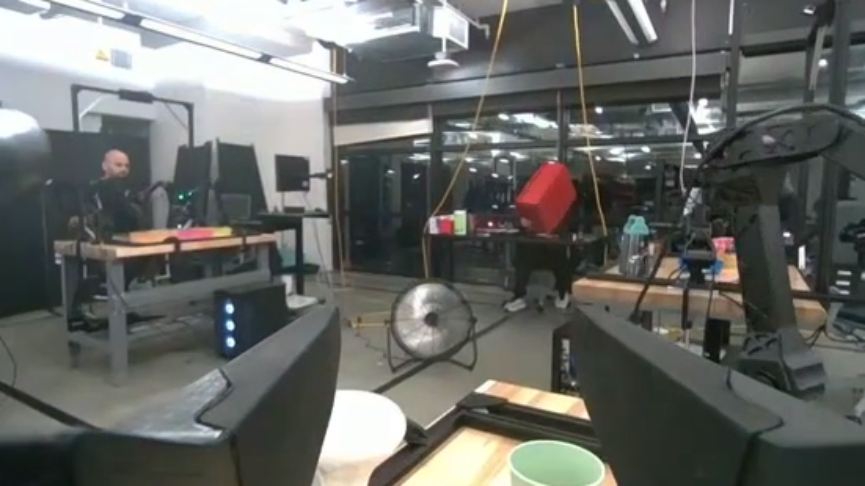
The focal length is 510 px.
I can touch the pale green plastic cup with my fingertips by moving 11.6 cm right, 30.2 cm down and 26.6 cm forward.
